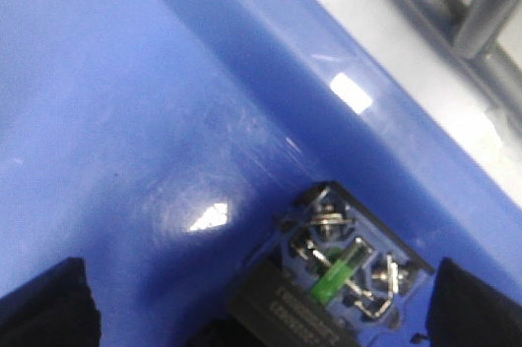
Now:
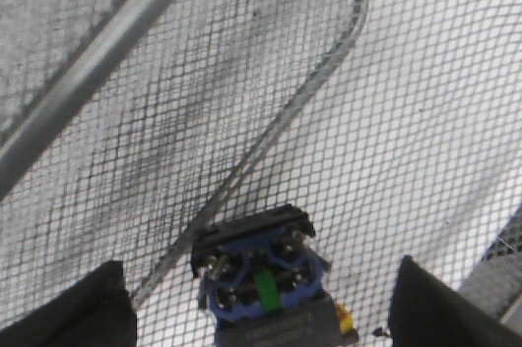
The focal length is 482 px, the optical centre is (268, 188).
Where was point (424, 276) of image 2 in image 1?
on the gripper
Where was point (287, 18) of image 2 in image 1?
out of view
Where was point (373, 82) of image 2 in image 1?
out of view
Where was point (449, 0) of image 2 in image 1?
out of view
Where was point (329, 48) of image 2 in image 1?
out of view
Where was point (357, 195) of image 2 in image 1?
out of view
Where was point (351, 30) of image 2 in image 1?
out of view
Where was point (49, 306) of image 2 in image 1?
on the gripper
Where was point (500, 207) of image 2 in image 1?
out of view
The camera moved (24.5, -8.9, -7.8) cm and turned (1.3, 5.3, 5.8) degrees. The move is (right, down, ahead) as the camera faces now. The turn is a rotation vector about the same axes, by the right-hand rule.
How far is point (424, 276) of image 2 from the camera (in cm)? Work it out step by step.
Same point in image 1: it moves with the camera, so can't triangulate
Depth by eye ≈ 10.5 cm
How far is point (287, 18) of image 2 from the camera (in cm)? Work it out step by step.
Same point in image 1: out of view, so can't triangulate
Depth by eye ≈ 24.0 cm
